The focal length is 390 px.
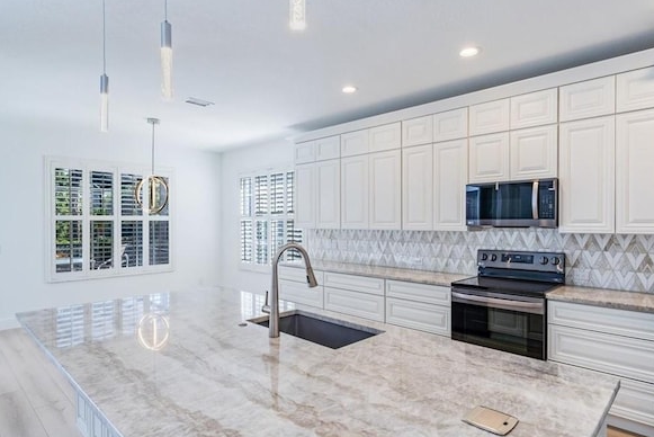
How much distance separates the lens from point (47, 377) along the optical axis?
3.53m

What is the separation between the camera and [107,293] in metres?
5.79

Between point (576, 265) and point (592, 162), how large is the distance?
2.83ft

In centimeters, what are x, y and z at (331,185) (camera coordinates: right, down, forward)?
(5, -40, 476)

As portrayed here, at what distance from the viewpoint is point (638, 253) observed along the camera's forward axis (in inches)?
116

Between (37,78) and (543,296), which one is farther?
(37,78)

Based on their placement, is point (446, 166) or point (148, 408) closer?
point (148, 408)

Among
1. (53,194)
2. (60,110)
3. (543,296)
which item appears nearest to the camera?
(543,296)

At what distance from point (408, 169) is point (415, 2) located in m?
1.90

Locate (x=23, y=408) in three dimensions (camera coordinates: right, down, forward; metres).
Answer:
(-2.34, 1.46, 2.95)

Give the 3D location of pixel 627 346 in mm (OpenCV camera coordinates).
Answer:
(1940, 826, 2528)

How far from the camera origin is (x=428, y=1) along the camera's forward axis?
2.28 meters

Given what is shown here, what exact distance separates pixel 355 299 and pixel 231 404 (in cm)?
310

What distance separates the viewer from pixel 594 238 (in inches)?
124

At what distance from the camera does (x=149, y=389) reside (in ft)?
4.06

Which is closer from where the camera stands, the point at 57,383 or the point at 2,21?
the point at 2,21

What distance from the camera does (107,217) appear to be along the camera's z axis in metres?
5.82

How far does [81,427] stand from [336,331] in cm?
150

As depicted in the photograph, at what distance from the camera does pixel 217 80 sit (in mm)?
3471

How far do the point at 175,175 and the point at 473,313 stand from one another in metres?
5.29

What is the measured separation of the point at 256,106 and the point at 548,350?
3.53 metres

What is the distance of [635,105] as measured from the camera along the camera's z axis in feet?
8.92

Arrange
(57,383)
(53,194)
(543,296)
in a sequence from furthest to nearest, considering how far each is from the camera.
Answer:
(53,194), (57,383), (543,296)
